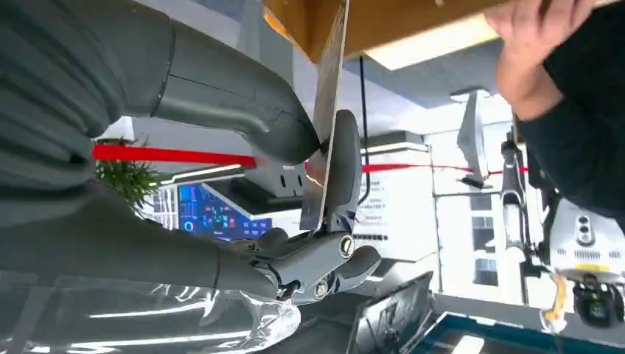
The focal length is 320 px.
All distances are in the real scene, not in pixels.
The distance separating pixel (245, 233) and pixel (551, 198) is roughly 6.5 m.
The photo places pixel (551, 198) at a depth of 1.5 m.
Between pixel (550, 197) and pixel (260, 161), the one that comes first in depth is pixel (260, 161).
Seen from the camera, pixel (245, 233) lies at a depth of 7.3 m.
